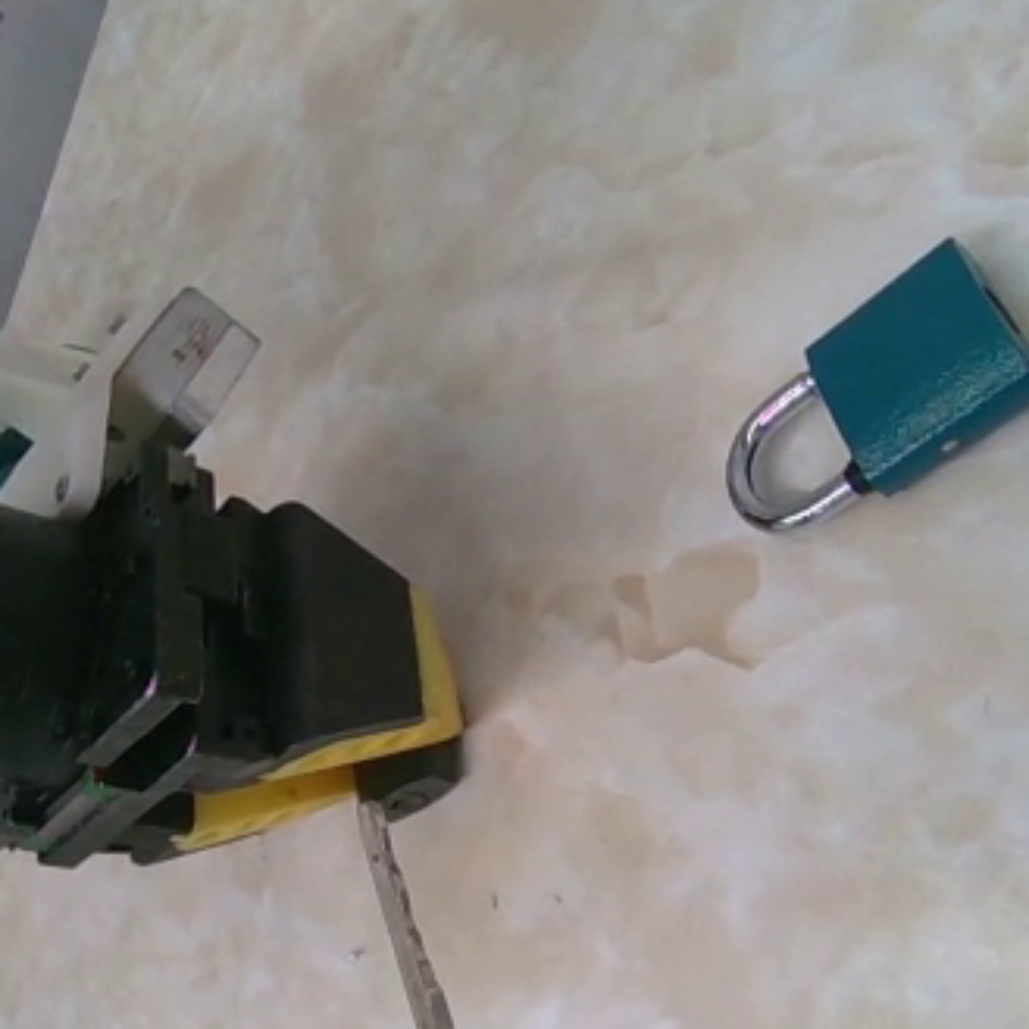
**The length of the small teal padlock is what, in cm? Leave out the unit.**
6.2

**In this picture, how far from the camera is the small teal padlock, in cm? Leave out the unit.**
22.3

